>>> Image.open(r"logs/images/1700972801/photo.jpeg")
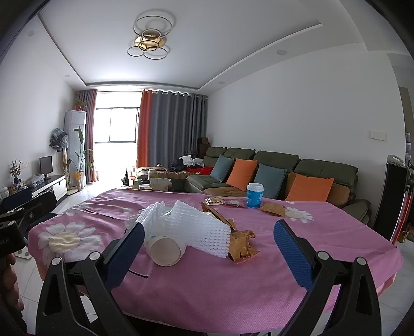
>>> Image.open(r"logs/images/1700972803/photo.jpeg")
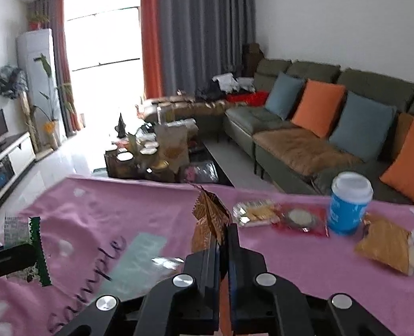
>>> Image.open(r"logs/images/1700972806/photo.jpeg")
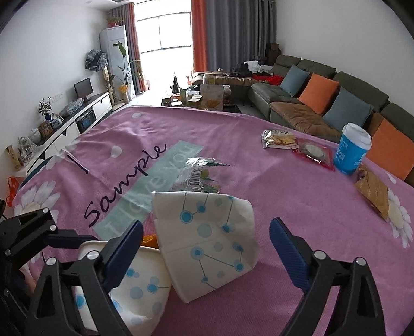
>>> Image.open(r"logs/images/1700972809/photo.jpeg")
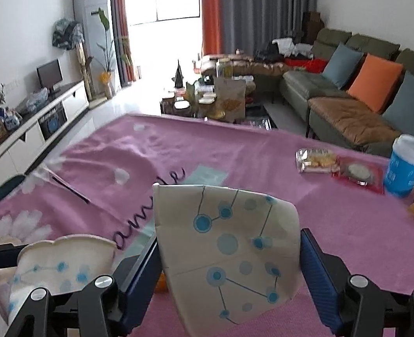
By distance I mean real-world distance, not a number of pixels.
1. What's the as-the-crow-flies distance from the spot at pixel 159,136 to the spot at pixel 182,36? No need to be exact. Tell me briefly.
Best guess: 3.9 m.
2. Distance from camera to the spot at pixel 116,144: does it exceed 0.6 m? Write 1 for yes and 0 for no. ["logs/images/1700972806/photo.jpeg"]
0
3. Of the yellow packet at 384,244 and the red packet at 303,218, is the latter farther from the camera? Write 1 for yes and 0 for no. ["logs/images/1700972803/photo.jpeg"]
1
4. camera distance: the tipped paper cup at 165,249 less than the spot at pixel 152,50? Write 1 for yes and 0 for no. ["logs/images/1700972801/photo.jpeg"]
1
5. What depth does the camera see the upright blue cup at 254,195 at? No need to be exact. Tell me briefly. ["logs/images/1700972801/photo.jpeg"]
About 0.5 m.
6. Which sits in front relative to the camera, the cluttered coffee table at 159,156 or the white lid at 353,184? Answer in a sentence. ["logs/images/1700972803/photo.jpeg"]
That's the white lid.
